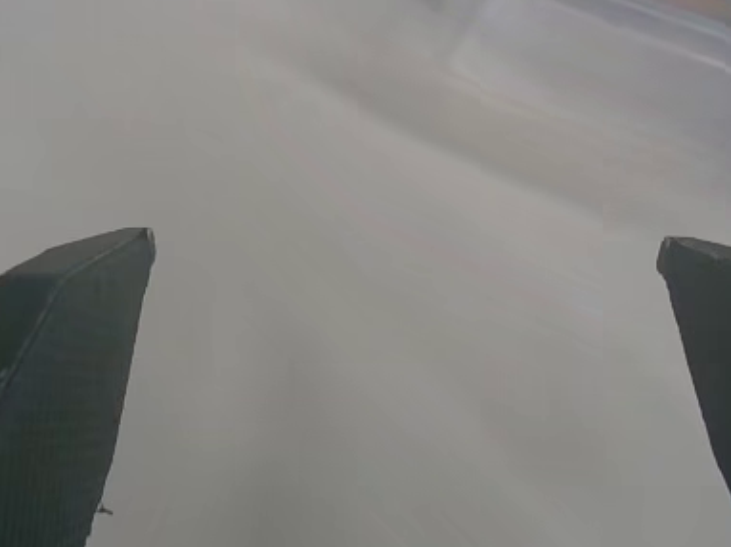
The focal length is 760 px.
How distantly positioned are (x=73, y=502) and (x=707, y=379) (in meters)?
0.071

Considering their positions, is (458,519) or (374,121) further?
(374,121)

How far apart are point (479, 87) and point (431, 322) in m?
0.093

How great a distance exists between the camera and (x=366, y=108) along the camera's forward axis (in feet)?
0.762

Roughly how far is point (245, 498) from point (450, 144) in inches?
4.72

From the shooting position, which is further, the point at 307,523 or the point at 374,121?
the point at 374,121

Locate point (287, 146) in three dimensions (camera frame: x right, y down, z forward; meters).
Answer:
(-0.023, -0.038, 0.220)

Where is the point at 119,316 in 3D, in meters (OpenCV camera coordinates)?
(-0.029, 0.005, 0.090)

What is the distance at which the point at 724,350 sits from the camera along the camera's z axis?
0.284ft

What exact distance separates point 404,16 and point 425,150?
64 millimetres

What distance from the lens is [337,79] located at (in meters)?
0.240

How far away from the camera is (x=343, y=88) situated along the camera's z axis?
0.236 m

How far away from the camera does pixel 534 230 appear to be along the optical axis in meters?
0.208

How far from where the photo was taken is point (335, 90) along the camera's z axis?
0.236 meters

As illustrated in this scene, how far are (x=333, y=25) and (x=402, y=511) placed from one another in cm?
16.6

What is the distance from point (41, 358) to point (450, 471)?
112mm

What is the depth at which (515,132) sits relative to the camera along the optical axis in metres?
0.231

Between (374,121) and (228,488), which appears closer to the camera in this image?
(228,488)

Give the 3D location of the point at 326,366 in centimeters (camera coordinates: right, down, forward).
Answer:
(-0.9, 2.1, 17.6)

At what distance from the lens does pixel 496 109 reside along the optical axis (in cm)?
23.6

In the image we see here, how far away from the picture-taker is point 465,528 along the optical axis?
158mm
